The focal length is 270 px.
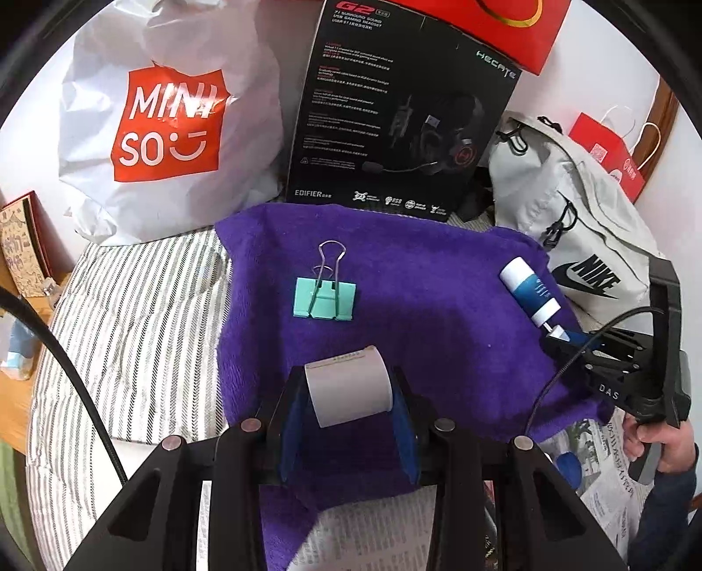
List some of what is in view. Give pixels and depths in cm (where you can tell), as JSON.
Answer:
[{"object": "wooden side table", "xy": [13, 411]}, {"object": "black headset box", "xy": [404, 110], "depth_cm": 20.3}, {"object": "Miniso bag", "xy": [167, 128], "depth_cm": 11.4}, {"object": "blue-and-white Vaseline stick", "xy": [531, 292], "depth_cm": 23.7}, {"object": "purple towel", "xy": [421, 308], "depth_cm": 22.0}, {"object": "teal binder clip", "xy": [325, 299], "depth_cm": 18.6}]

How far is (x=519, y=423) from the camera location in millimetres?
169

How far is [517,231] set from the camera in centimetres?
28.5

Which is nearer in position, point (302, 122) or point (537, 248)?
point (302, 122)

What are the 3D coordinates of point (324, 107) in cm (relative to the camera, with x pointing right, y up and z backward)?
(-2.0, 17.8, -19.4)

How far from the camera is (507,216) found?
0.309m

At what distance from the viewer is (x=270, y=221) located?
20.2 centimetres

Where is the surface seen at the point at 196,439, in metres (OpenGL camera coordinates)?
(-0.089, -0.078, -0.127)

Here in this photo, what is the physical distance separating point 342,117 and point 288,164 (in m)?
0.079

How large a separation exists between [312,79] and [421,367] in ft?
0.827

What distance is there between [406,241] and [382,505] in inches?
8.58

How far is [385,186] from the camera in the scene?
276 millimetres

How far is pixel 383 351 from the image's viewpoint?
0.186m

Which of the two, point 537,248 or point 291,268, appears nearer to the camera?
point 291,268

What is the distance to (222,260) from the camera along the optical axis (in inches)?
8.33

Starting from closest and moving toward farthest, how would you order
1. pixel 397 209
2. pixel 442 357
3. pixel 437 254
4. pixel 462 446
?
pixel 462 446, pixel 442 357, pixel 437 254, pixel 397 209

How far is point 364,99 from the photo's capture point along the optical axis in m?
0.192

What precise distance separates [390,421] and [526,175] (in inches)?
12.94
